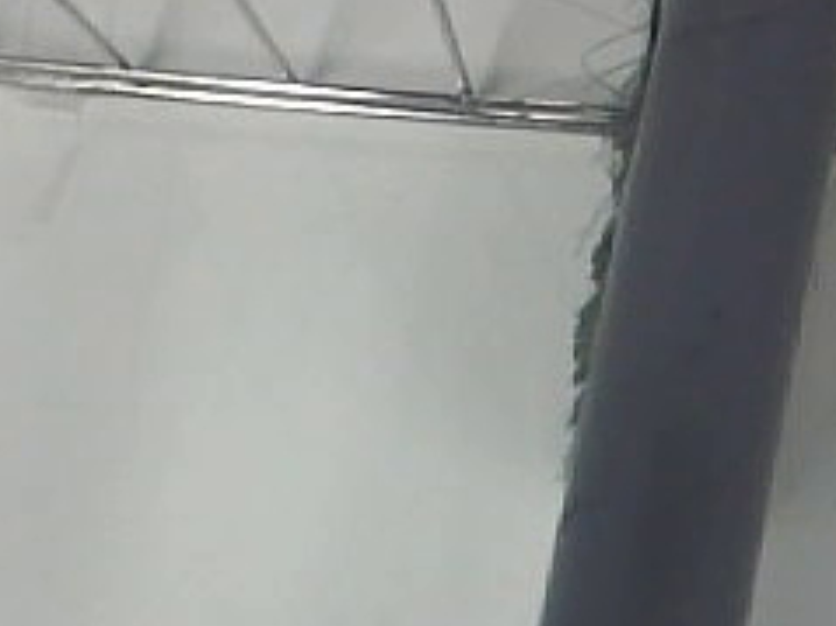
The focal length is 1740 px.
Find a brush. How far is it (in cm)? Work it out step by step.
Location: (690, 554)
Opposite edges: (569, 496), (761, 532)
Apparent span = √((761 − 569)² + (532 − 496)²) = 195 px
True span ≈ 2.6 cm
Depth = focal length × true span / apparent span = 1740 × 2.6 / 195 = 23.2 cm
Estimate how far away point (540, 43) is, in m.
0.366
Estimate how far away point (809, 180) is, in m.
0.248
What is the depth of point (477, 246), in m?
0.368
